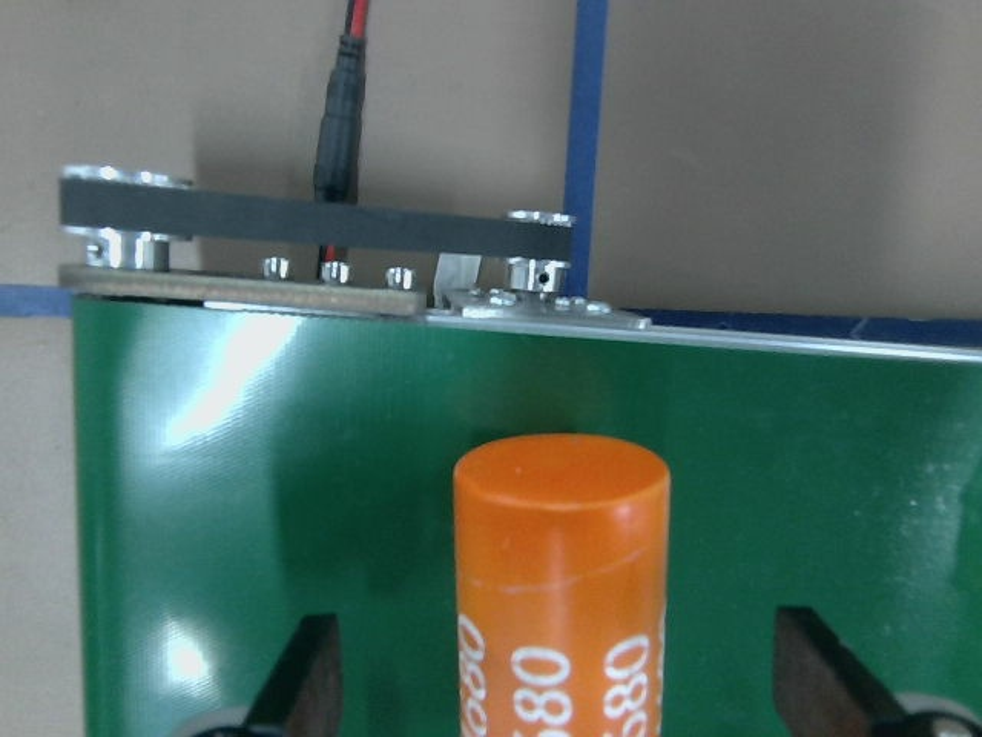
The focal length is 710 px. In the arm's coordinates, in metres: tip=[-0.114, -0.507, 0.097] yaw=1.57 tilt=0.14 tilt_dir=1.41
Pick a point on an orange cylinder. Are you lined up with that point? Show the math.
Orange cylinder: pixel (560, 515)
Where the gripper would land: (550, 626)
Offset right in the image: about -0.003 m
Offset up in the image: about 0.035 m
Image right, in the arm's axes = (cos(yaw), sin(yaw)) = (cos(1.57), sin(1.57)) = (0.001, 1.000)
Image up, in the arm's axes = (-sin(yaw), cos(yaw)) = (-1.000, 0.001)
Move = offset right * image right + offset up * image up = -0.003 * (0.001, 1.000) + 0.035 * (-1.000, 0.001) = (-0.035, -0.003) m
Goal = tip + move = (-0.114, -0.507) + (-0.035, -0.003) = (-0.149, -0.510) m
Distance to move = sqrt((-0.035)^2 + (-0.003)^2) = 0.035 m
Lined up (within 0.02 m)? 0.035 >= 0.02, so no
